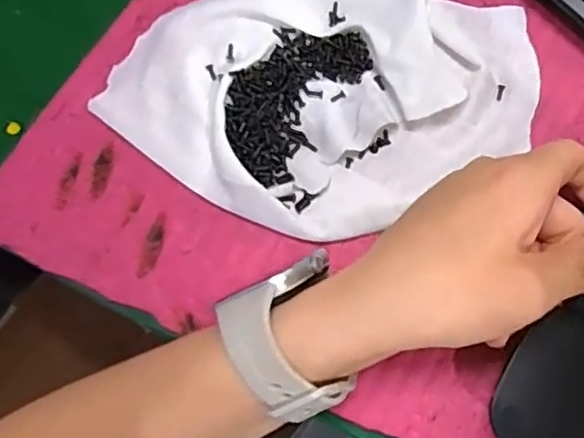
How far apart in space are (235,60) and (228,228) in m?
0.09

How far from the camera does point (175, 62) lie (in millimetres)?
337

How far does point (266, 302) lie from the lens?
24.4 centimetres

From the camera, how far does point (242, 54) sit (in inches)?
13.12

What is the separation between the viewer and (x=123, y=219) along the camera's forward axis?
332mm

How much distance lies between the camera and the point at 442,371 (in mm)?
280

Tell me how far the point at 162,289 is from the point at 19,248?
2.81 inches

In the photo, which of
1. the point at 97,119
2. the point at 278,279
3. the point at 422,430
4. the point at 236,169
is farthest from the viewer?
the point at 97,119

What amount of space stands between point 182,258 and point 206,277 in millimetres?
15

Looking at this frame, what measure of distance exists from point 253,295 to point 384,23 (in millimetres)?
151

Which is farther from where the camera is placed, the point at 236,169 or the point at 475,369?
the point at 236,169

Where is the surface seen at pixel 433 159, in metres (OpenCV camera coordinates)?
(0.069, -0.029, 0.304)

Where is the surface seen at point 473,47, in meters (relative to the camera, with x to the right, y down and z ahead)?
(0.091, -0.087, 0.302)

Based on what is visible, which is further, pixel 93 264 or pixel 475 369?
pixel 93 264

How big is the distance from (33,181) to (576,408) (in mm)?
275

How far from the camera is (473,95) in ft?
0.98

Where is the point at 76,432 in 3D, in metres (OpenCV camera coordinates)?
(-0.078, 0.079, 0.273)

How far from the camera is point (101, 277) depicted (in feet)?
1.07

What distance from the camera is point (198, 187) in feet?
1.05

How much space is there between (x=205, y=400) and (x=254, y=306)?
0.04 m

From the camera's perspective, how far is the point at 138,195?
332 mm

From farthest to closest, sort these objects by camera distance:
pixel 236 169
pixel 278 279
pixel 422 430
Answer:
pixel 236 169, pixel 422 430, pixel 278 279

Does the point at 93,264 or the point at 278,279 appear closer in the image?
the point at 278,279
